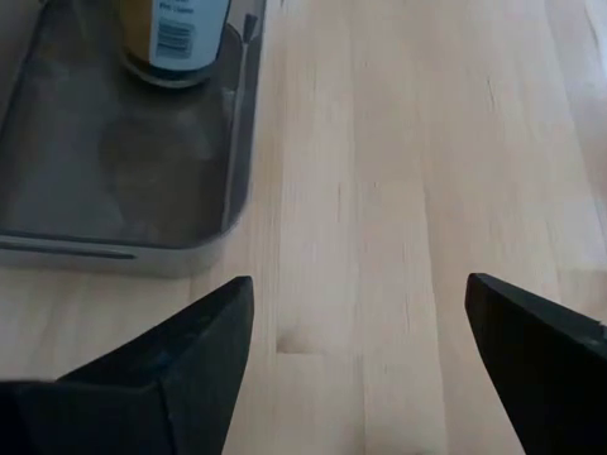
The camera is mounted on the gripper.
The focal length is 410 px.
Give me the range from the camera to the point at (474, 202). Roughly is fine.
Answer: About 0.27m.
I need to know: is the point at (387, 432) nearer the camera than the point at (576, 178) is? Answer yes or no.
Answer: Yes.
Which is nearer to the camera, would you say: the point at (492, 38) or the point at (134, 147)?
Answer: The point at (134, 147).
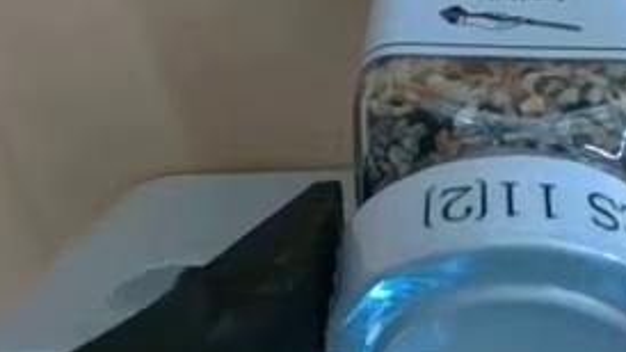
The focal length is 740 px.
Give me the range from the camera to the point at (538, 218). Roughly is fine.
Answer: About 0.08m.
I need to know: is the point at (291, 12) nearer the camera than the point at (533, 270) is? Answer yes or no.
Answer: No.
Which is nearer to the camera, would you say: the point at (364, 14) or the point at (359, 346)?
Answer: The point at (359, 346).
